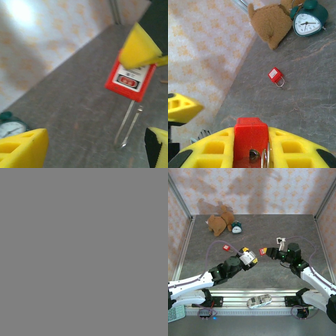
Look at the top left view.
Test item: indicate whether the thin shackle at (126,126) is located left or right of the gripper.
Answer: right
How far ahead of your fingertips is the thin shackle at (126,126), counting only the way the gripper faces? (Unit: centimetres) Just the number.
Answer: 18.6
